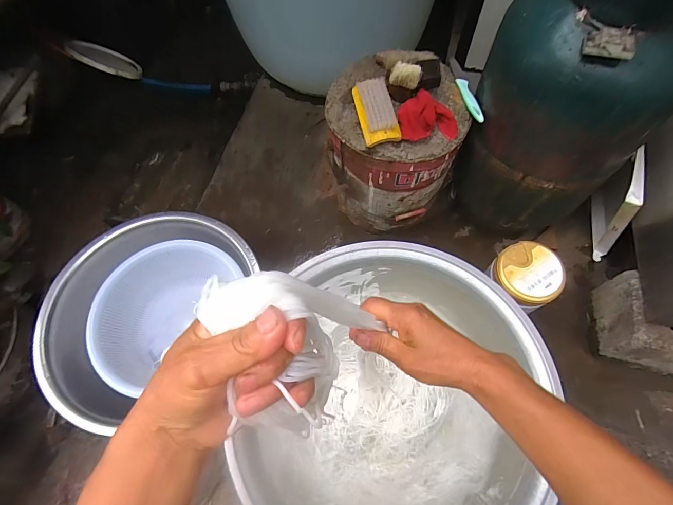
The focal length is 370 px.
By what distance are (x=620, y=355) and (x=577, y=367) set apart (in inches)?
3.58

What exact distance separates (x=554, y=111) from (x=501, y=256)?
277 mm

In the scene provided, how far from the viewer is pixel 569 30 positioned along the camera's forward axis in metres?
0.47

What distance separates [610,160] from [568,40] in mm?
214

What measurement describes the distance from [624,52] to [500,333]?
470mm

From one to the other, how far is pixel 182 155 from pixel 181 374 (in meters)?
1.11

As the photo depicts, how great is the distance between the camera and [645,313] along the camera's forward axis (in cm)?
64.7

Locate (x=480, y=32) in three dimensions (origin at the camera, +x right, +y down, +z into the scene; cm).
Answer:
(30.7, -47.0, 78.7)

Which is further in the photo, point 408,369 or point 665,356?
point 665,356

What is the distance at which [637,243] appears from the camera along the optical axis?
671 mm

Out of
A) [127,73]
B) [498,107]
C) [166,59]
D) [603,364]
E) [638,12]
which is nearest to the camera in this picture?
[638,12]

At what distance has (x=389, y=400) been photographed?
0.66m

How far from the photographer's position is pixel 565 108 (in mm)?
515

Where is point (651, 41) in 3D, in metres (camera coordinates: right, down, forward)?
(0.375, -0.250, 0.438)

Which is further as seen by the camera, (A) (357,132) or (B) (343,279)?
(B) (343,279)

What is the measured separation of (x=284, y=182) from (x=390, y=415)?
613mm

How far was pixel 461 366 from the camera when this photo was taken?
31.2 cm

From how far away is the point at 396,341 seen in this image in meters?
0.34

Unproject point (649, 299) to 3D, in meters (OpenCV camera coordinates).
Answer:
(0.545, 0.081, 0.642)

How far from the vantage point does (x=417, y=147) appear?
630mm

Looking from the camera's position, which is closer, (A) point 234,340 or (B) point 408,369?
(A) point 234,340

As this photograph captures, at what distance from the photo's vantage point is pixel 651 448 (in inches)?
27.22

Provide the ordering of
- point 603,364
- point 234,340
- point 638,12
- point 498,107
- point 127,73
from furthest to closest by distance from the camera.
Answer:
point 127,73 > point 603,364 > point 498,107 > point 638,12 > point 234,340
